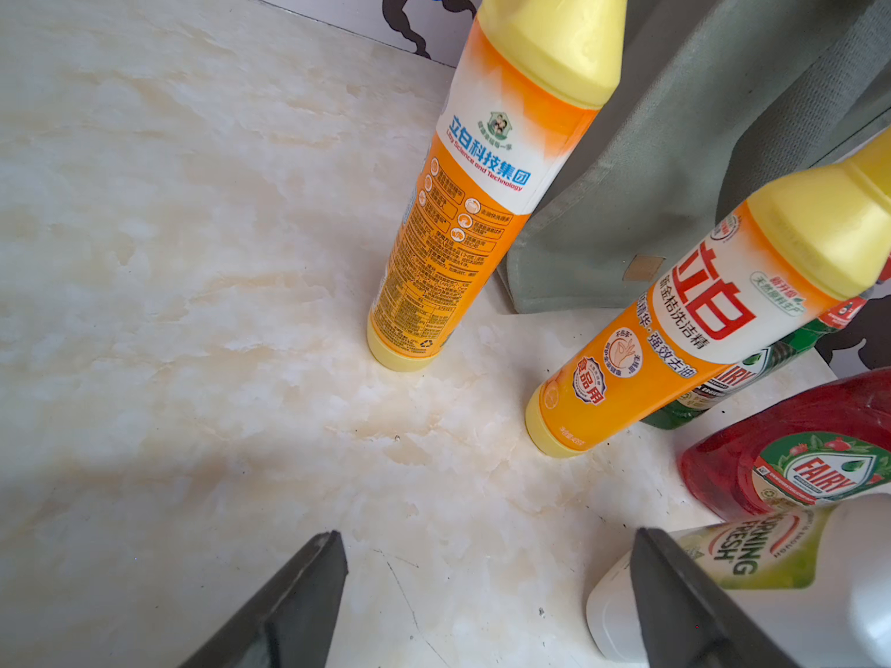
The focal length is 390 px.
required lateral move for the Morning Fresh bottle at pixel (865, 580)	Right.
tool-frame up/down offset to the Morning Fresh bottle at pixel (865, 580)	41 millimeters down.
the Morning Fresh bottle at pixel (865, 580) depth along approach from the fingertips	20 millimeters.
